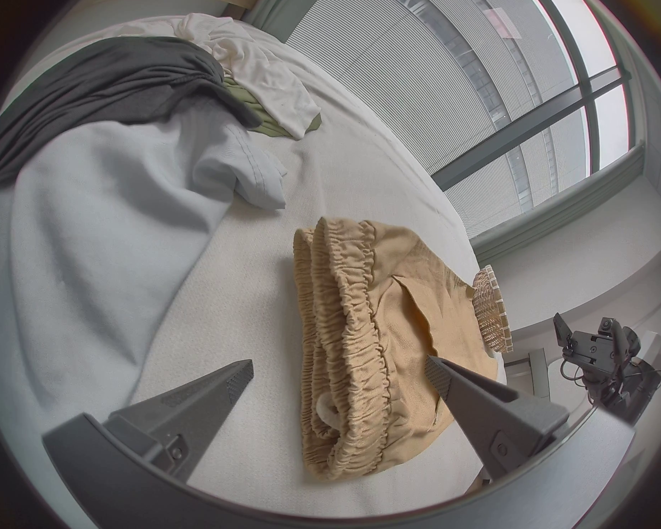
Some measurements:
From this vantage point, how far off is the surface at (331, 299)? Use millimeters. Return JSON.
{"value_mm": 91}
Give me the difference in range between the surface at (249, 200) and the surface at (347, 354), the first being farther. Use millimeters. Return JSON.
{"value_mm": 49}
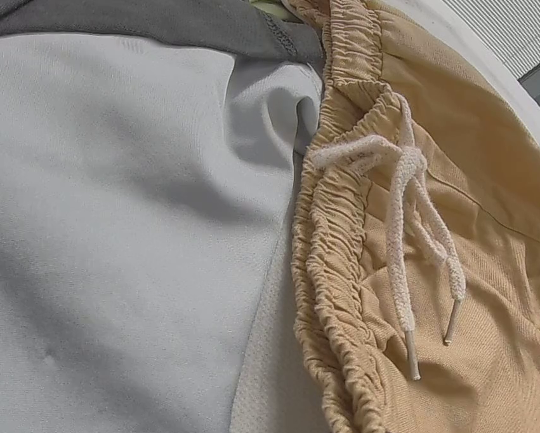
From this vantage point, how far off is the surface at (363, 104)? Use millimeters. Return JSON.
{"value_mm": 157}
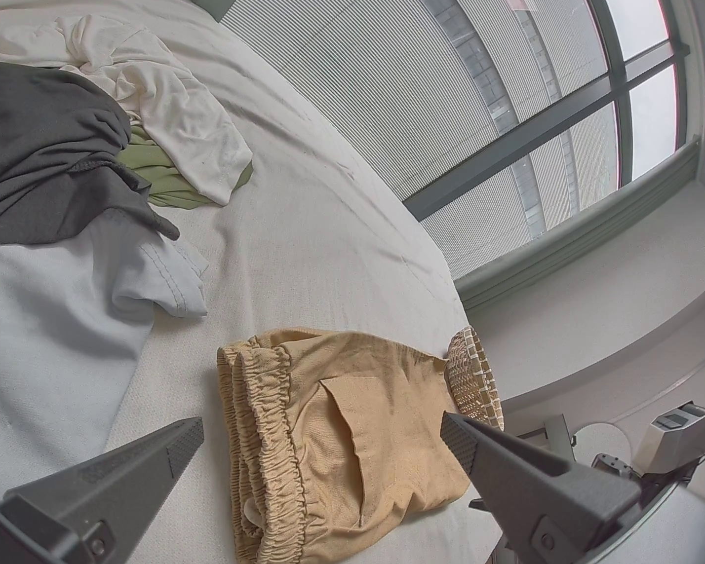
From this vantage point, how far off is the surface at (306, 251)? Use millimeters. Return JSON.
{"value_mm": 340}
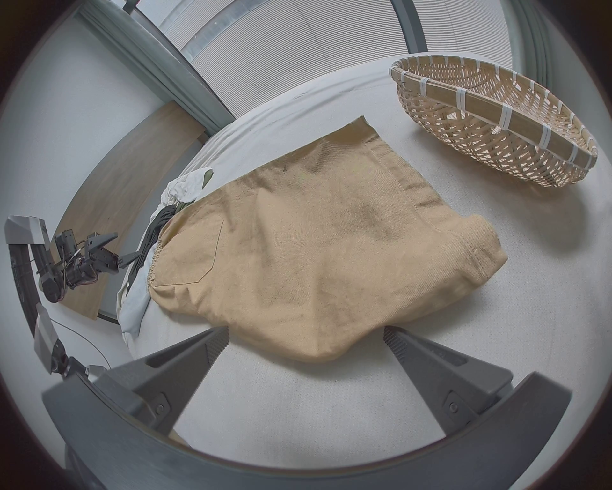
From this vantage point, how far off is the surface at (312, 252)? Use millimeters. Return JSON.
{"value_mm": 151}
